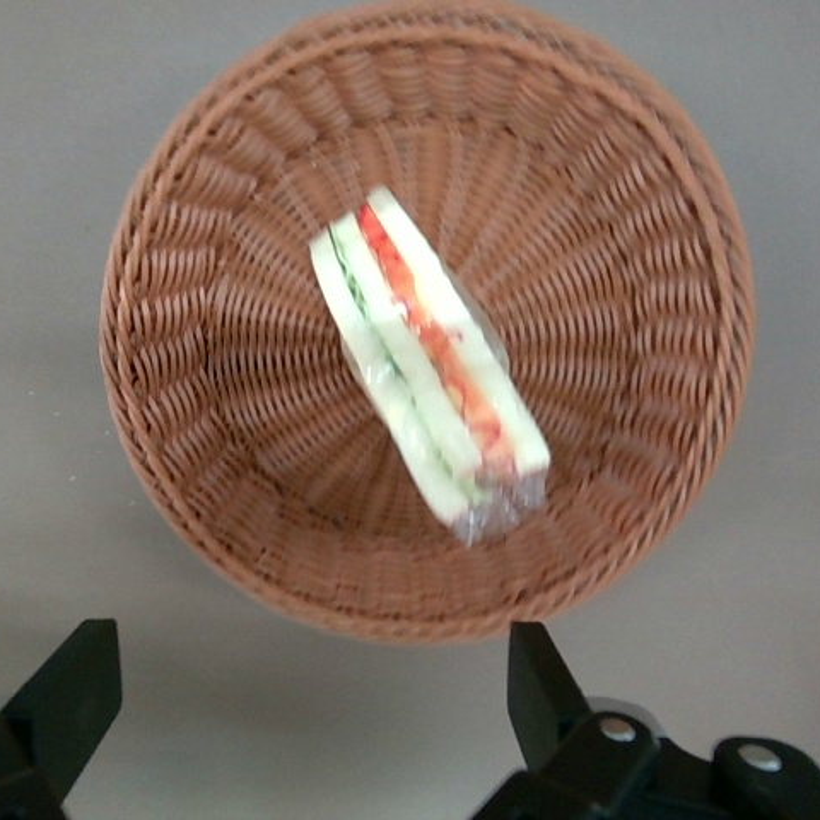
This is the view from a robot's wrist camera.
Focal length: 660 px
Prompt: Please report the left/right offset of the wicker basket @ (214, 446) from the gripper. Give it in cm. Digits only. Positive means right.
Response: -6.7

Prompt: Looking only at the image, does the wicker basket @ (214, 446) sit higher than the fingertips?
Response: yes

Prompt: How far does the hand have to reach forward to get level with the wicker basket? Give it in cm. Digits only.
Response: 18.7

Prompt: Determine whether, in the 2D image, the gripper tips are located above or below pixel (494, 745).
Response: above

